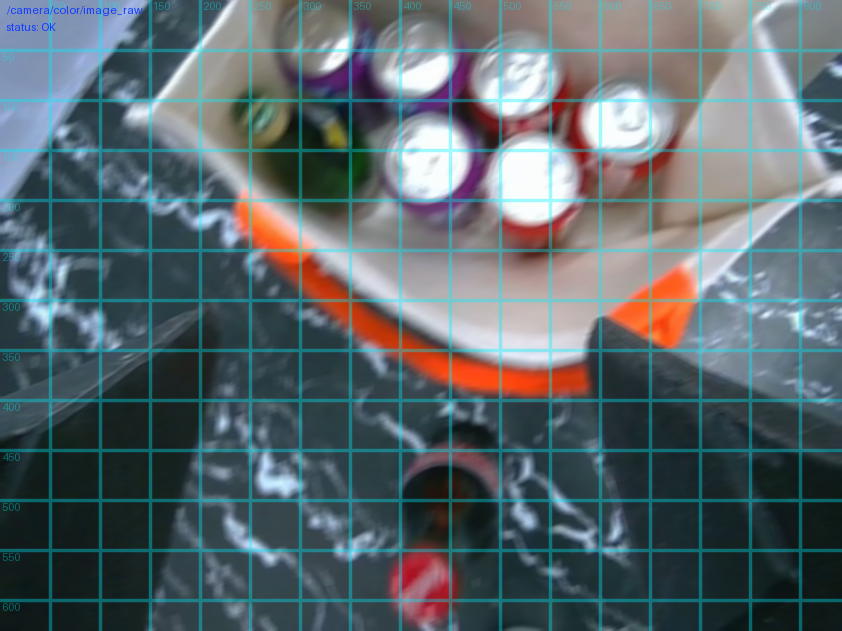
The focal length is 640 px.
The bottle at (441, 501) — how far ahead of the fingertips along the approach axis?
2.4 centimeters.
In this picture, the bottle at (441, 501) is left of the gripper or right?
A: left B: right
B
